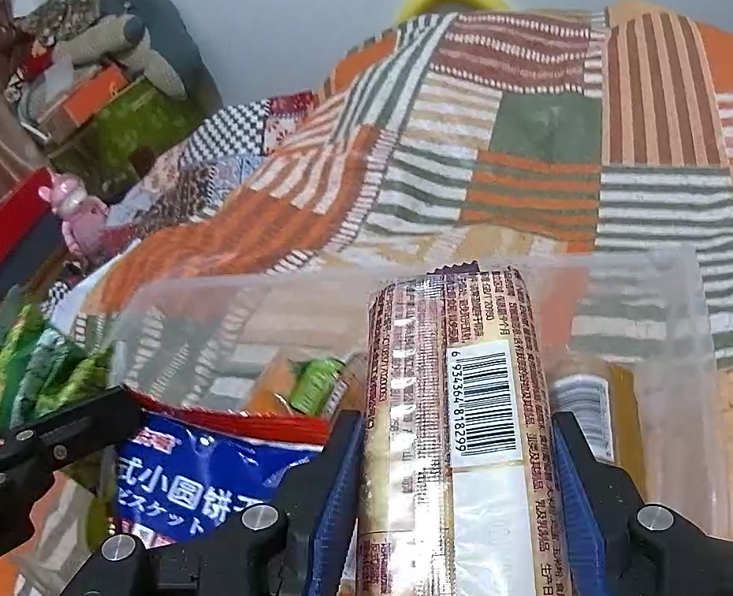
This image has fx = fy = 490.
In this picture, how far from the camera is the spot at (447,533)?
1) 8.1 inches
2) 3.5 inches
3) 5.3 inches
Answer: 2)
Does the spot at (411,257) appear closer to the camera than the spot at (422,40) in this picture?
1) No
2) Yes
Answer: 2)
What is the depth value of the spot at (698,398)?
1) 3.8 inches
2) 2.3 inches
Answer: 1)
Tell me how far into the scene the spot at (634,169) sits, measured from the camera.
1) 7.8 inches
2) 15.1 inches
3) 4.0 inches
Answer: 2)
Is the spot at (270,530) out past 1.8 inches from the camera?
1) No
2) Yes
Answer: 2)
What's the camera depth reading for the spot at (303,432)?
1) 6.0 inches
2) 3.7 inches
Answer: 1)
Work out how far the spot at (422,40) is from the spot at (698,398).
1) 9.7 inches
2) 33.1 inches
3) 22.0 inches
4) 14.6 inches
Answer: 3)
